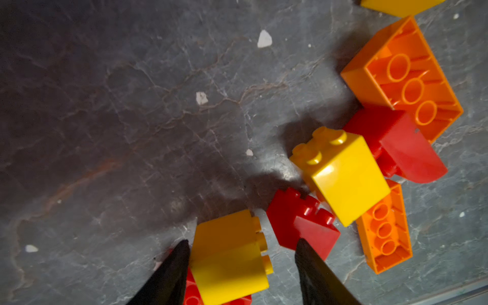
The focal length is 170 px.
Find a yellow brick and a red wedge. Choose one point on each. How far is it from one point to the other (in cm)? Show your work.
Yellow brick: pixel (227, 264), depth ≈ 9.4 cm
Red wedge: pixel (303, 224), depth ≈ 9.4 cm
Difference across the image ≈ 4.6 cm
Depth difference = 9.4 − 9.4 = 0.0 cm
Total distance = √(difference across the image² + depth difference²) = √(4.6² + 0.0²) = 4.6 cm
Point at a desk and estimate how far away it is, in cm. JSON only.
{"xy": [105, 105], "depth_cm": 9.7}
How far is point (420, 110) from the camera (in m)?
0.101
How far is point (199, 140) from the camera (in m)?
0.108
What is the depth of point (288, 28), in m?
0.100
